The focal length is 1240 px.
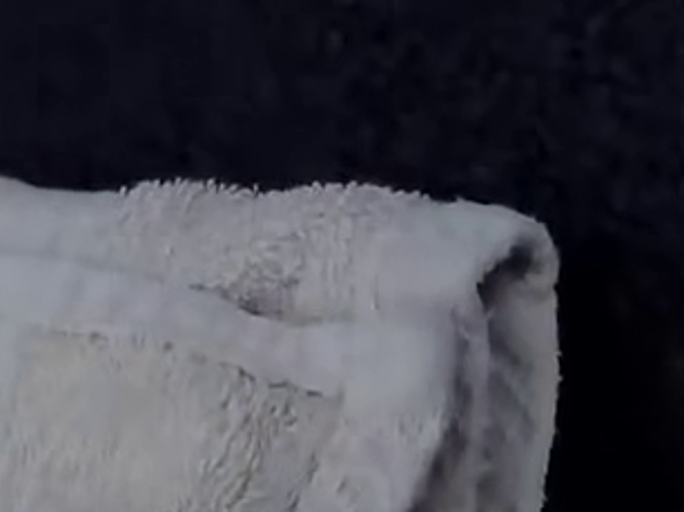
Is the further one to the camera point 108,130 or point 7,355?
point 108,130

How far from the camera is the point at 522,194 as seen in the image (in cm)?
15.7

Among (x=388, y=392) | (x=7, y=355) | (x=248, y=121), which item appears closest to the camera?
(x=388, y=392)

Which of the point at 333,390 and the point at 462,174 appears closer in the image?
the point at 333,390

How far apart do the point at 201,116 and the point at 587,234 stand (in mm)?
63

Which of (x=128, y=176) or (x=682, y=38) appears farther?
(x=128, y=176)

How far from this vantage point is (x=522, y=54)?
0.159 metres

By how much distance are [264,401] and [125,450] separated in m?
0.019

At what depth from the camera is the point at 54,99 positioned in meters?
0.199

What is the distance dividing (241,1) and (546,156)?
0.055m

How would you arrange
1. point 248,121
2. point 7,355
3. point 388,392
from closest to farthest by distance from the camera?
point 388,392 < point 7,355 < point 248,121

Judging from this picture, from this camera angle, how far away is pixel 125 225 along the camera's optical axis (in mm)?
164

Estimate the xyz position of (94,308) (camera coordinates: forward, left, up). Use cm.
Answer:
(15.2, 3.1, -0.6)

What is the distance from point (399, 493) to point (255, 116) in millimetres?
71

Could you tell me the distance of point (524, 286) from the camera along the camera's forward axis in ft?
0.475

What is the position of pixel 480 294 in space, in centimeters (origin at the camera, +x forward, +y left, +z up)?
(14.5, -1.6, -0.4)

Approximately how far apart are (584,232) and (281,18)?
0.057 metres

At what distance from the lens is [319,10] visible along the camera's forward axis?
17.5cm

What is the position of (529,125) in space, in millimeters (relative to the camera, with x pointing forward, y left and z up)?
(157, -24, 17)

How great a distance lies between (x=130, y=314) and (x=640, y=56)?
0.072 meters

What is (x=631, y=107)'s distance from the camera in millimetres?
151

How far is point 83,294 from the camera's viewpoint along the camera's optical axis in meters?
0.154

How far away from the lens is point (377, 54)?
170 mm
